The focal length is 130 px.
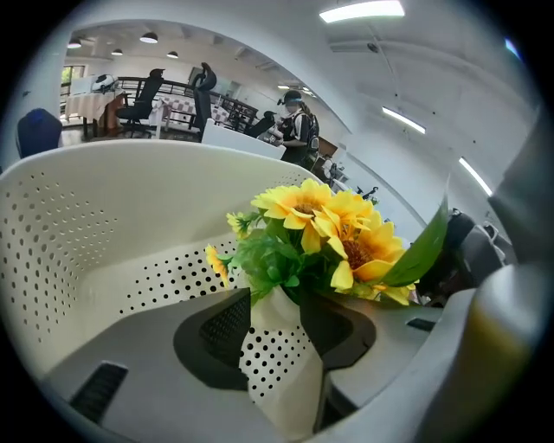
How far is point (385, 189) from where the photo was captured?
11.218 ft

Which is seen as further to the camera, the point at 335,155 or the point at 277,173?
the point at 335,155

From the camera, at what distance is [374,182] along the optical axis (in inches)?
144.52

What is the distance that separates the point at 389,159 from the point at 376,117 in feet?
5.343

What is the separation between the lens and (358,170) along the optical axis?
4.016 m

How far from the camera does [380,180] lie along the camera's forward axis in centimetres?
350.5

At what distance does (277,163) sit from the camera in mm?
178

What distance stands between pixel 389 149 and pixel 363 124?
1334 mm

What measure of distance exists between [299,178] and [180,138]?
2945 mm

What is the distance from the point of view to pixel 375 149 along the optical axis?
3.440 m

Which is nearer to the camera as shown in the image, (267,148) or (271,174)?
(271,174)

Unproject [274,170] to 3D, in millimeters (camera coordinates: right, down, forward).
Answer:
(-4, -76, 187)

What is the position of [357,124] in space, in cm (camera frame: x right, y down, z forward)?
(280.6, -343.3, 353.4)

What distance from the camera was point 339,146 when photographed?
435.3cm

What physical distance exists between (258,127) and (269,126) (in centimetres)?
21.6

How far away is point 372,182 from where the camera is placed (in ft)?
12.154

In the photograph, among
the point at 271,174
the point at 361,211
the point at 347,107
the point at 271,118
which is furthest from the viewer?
the point at 347,107

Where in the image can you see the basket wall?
(104,225)
